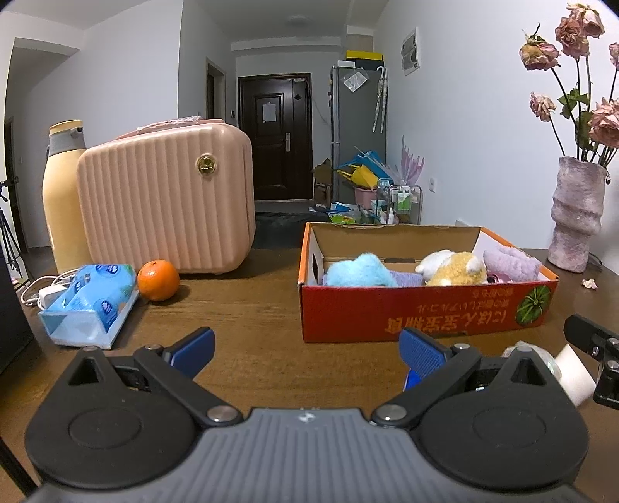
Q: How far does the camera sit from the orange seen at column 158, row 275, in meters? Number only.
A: 0.36
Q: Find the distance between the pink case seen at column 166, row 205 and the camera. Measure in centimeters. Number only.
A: 39
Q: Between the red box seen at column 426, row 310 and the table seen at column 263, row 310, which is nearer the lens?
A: red box
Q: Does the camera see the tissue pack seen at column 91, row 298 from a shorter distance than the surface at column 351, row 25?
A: yep
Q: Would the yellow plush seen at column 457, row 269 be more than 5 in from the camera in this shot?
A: yep
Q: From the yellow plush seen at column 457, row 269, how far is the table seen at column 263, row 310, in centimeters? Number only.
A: 24
